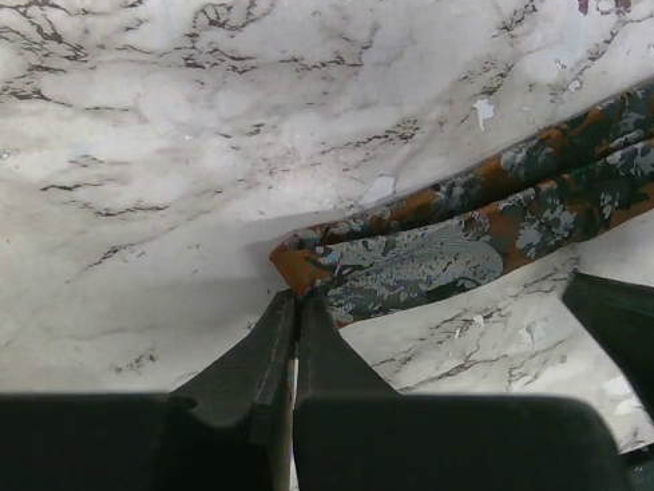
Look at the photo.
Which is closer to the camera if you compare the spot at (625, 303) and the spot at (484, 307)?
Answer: spot at (625, 303)
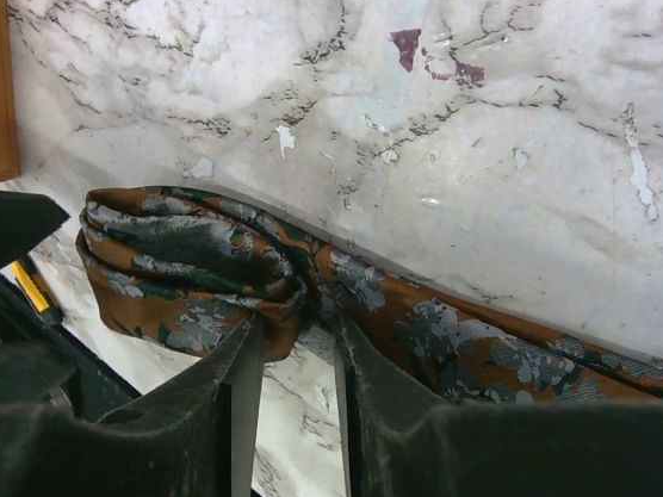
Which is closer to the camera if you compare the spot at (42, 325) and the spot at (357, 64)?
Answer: spot at (357, 64)
